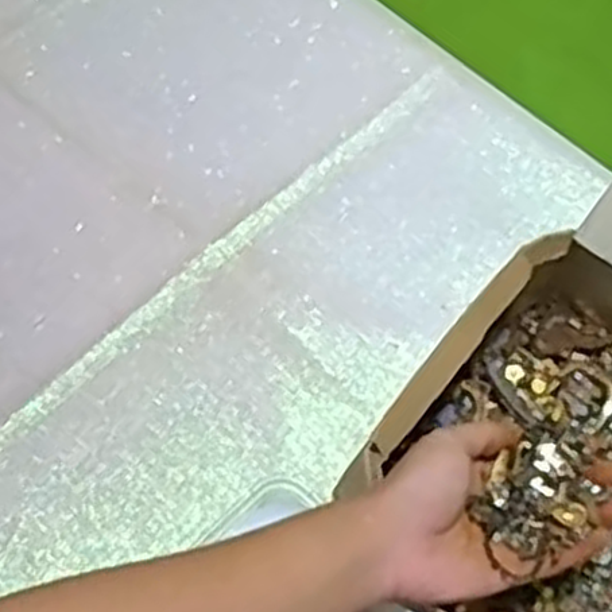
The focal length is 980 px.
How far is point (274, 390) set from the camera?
2.109ft

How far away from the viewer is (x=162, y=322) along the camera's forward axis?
2.167 feet

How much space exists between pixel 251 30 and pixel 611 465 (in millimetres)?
460

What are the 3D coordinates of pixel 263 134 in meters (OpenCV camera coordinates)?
(-0.033, -0.132, 0.741)

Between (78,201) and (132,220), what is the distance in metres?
0.04

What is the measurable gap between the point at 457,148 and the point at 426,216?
6.9cm

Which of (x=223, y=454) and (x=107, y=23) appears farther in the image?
(x=107, y=23)

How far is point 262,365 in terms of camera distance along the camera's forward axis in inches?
25.73

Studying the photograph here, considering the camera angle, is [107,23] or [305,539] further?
[107,23]

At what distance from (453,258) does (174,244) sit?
199 millimetres

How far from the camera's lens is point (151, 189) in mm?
711

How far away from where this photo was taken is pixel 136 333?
65.4 cm

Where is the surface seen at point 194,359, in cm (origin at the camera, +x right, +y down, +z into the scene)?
(-7.4, 3.4, 65.1)

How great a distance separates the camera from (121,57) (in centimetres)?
76.2

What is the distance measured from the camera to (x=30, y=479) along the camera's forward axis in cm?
60.2

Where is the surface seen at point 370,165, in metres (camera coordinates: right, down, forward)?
(0.048, -0.108, 0.743)

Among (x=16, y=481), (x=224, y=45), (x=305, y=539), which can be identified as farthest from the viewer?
(x=224, y=45)

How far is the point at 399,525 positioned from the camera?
0.46m

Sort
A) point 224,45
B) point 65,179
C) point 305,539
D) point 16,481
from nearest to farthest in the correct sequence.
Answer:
point 305,539, point 16,481, point 65,179, point 224,45

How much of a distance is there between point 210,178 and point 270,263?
0.08 metres

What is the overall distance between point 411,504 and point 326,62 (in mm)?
432

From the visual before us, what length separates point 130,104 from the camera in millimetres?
737

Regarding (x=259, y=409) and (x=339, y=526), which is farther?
(x=259, y=409)
